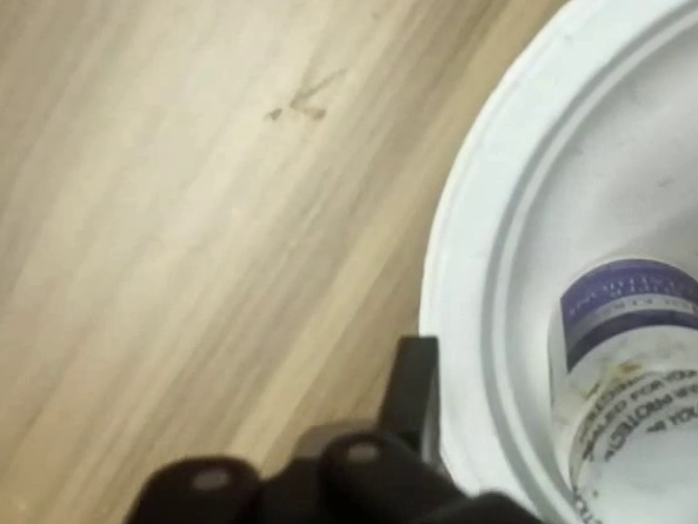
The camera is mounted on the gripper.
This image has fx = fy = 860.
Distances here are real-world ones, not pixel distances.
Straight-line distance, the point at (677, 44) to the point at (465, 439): 11.4 cm.
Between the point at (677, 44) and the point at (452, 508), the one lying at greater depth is the point at (677, 44).
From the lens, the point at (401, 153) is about 22.9 cm away.
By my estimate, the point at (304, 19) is 22.5 cm from the camera.
